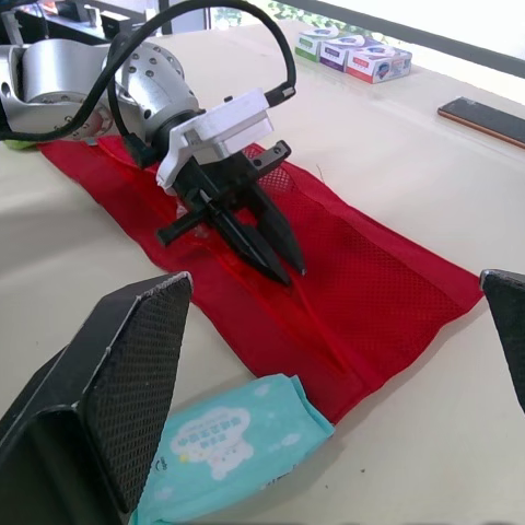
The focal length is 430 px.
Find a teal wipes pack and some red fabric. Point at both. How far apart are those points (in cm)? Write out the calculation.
Teal wipes pack: pixel (225, 447), depth ≈ 20.8 cm
Red fabric: pixel (375, 295), depth ≈ 30.9 cm
Difference across the image ≈ 11.4 cm
Depth difference = 30.9 − 20.8 = 10.1 cm
Distance = √(difference across the image² + depth difference²) = √(11.4² + 10.1²) = 15.2 cm
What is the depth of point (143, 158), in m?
0.298
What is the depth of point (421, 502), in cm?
21.4
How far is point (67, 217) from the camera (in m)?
0.374
